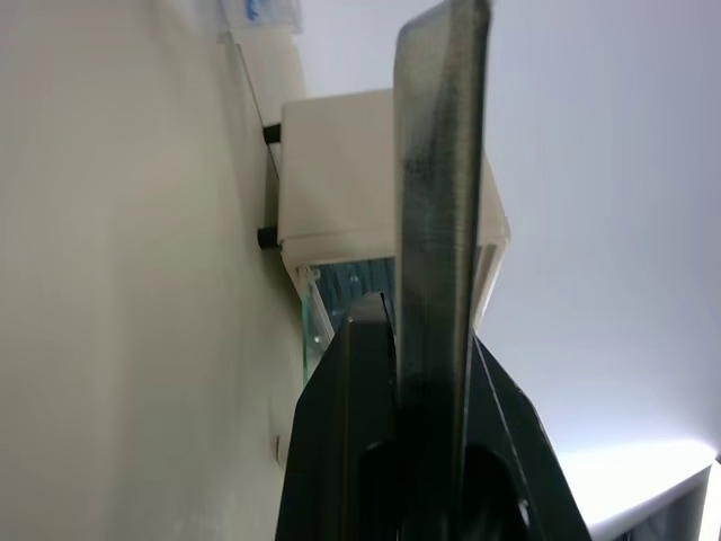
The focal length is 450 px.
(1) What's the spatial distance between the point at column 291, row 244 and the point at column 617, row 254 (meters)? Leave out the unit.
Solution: 0.714
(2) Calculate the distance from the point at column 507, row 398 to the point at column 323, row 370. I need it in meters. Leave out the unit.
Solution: 0.028
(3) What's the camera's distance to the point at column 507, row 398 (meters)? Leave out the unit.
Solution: 0.066
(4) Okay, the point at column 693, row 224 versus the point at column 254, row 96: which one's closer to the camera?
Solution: point at column 254, row 96
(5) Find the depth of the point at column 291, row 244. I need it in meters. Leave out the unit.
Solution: 0.280
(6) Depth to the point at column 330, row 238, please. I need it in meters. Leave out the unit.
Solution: 0.278
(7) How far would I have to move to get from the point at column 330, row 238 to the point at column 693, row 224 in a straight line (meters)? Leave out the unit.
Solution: 0.780
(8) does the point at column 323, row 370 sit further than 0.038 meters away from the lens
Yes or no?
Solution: Yes.
